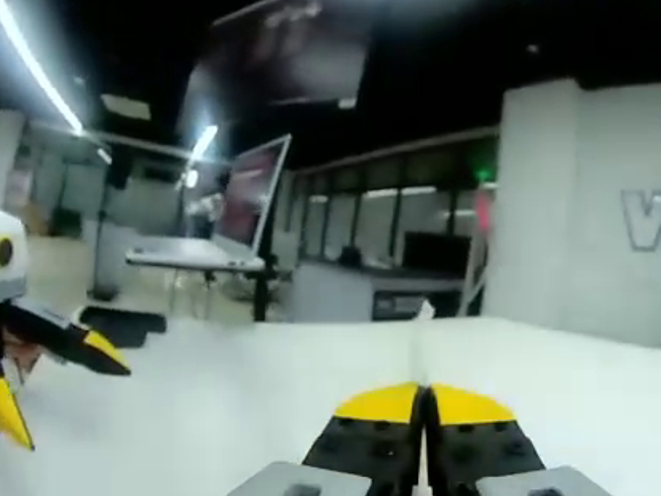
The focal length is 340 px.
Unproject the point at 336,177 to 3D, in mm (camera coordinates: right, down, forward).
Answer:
(69, -1052, 5041)

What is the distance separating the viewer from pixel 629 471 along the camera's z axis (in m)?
0.175

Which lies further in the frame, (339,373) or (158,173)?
(158,173)

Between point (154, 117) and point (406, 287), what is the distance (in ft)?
13.967

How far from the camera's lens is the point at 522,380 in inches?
18.61

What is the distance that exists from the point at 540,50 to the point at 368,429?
316.6 centimetres

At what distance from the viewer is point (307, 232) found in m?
5.225

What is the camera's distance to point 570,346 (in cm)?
68.1

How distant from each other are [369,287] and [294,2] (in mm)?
1906

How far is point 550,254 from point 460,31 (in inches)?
84.53

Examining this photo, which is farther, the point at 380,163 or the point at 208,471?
the point at 380,163

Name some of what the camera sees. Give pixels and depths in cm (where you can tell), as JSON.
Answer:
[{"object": "bag", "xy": [417, 330]}, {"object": "open laptop", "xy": [246, 192], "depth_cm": 75.0}]

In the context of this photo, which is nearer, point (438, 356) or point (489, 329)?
point (438, 356)

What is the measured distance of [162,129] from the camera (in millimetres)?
4292

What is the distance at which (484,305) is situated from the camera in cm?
283.7

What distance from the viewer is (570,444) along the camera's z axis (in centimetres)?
25.7

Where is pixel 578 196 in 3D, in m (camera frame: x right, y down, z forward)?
(2.159, -0.439, 2.367)

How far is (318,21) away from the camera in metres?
0.601
